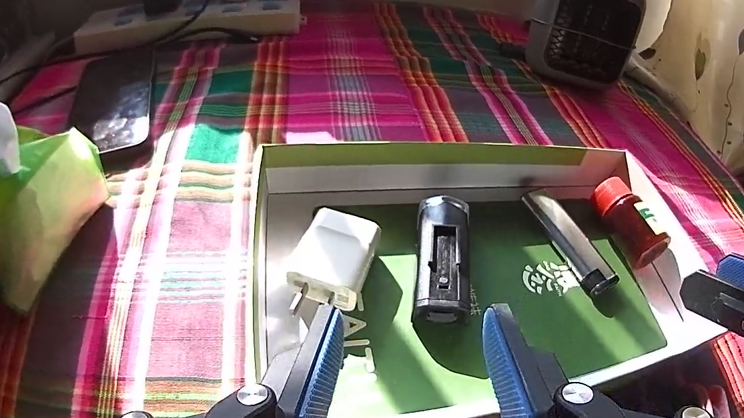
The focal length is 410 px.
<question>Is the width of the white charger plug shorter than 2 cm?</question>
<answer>No</answer>
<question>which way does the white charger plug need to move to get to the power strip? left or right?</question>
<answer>Left</answer>
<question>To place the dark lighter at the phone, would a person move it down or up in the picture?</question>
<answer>Up</answer>
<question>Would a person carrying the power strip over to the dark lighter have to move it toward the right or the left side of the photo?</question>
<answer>Right</answer>
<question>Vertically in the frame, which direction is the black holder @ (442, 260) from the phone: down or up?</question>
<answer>Down</answer>
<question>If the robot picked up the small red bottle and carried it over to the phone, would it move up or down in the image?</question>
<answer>Up</answer>
